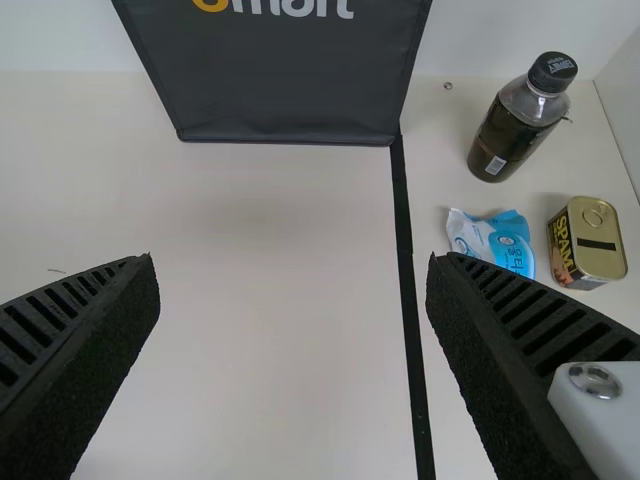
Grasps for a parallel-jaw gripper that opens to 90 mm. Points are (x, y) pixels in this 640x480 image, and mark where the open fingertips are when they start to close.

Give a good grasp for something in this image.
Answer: [[498, 76], [583, 108]]

